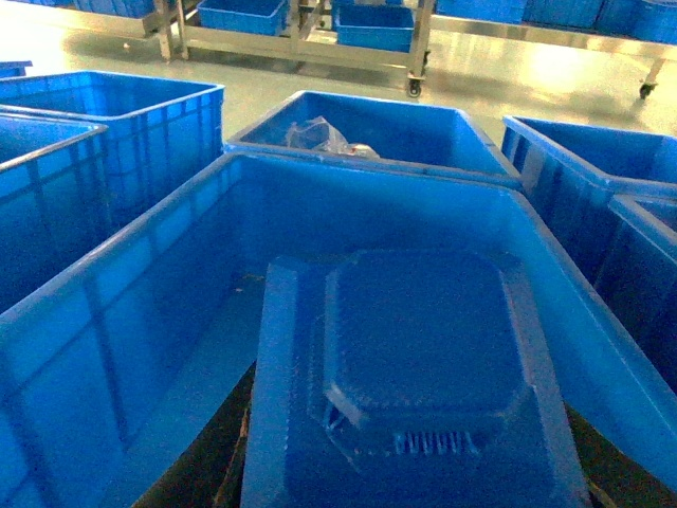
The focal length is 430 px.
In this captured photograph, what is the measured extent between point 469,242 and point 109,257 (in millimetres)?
367

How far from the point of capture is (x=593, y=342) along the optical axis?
0.254 meters

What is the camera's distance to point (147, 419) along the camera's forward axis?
329 millimetres

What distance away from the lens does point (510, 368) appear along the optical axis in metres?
0.064

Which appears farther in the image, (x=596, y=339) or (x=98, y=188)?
(x=98, y=188)

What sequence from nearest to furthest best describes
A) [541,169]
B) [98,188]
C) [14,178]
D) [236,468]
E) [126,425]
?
[236,468]
[126,425]
[14,178]
[98,188]
[541,169]

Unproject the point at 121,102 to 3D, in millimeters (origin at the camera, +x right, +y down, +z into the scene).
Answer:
(-497, -356, 930)

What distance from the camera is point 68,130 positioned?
0.525 meters

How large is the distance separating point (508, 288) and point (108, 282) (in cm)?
25.5

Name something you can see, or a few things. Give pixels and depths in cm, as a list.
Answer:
- blue bin (139, 307): 29.6 cm

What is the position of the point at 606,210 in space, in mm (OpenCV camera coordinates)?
(292, -62, 482)

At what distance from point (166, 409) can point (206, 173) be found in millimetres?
213

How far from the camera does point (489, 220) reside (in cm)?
47.4

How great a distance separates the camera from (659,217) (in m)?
0.470

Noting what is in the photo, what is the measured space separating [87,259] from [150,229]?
0.198 feet

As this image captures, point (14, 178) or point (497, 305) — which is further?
point (14, 178)

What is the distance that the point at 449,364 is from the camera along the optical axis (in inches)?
2.50

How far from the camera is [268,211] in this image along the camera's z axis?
1.636 ft
